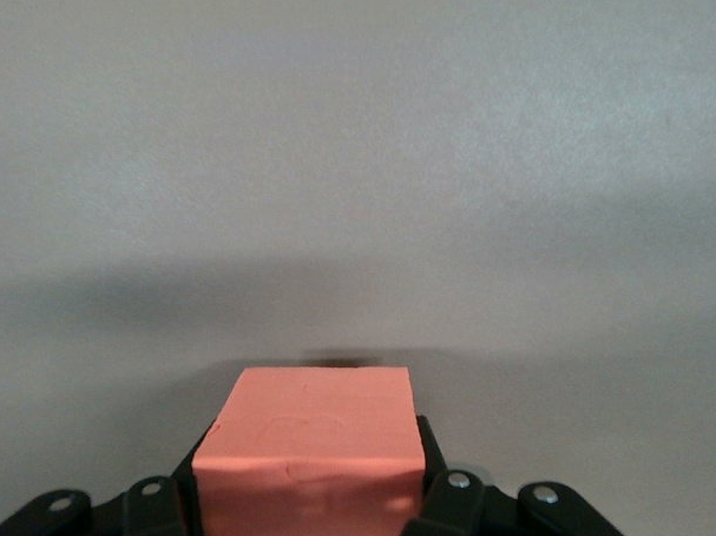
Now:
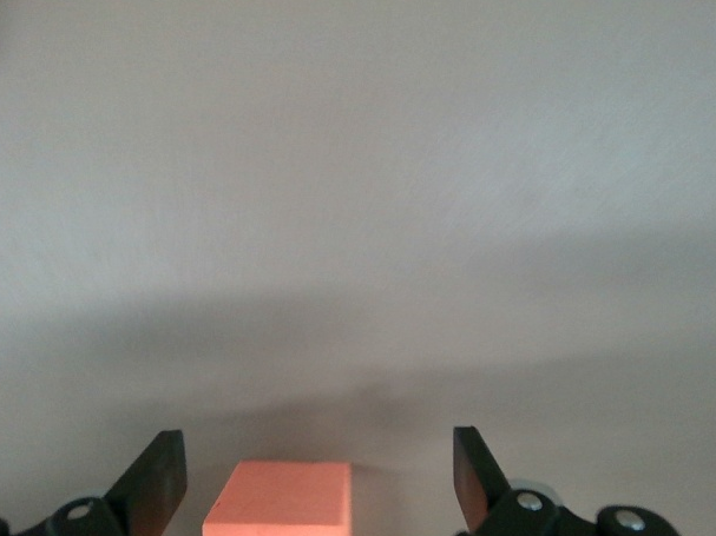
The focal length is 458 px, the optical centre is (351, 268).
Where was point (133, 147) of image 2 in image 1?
[109, 18]
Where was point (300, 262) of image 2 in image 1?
[326, 165]
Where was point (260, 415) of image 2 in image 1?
[278, 359]
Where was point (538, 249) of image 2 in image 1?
[634, 145]
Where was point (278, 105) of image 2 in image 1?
out of view
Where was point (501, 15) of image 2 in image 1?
out of view
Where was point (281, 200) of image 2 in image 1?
[301, 85]
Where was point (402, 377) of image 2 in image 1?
[456, 311]
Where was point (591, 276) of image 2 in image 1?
[703, 180]
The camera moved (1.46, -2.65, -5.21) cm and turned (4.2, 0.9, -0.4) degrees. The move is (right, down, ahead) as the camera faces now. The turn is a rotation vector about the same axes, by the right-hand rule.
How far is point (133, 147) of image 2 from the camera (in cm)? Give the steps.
Match in image 1: (109, 18)
Lens distortion: small
Without the rotation = (109, 18) rotated by (-4.2, -0.9, 0.4) degrees = (110, 57)
Disparity in y = 57 - 147 = -90 px
Pixels from centre = 57 - 268 = -211 px
Depth = (focal length · move down - pixels from centre · move ahead) / disparity = (458 · (-2.65) - (-211) · (-5.21)) / (-90) = (-1213.7 - 1099.31) / (-90) = -2313.01 / (-90) = 25.7 cm
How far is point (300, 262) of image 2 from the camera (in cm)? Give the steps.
Match in image 1: (326, 165)
Lens distortion: small
Without the rotation = (326, 165) rotated by (-4.2, -0.9, 0.4) degrees = (320, 199)
Disparity in y = 199 - 262 = -63 px
Pixels from centre = 199 - 268 = -69 px
Depth = (focal length · move down - pixels from centre · move ahead) / disparity = (458 · (-2.65) - (-69) · (-5.21)) / (-63) = (-1213.7 - 359.49) / (-63) = -1573.19 / (-63) = 25.0 cm
